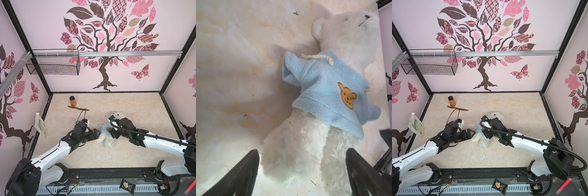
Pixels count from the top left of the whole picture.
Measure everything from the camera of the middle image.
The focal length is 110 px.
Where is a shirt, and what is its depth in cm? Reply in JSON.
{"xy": [316, 81], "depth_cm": 14.7}
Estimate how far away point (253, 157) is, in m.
0.086
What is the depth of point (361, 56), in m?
0.187
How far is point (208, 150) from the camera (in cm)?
12.5
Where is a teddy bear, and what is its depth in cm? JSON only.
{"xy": [343, 38], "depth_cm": 19.2}
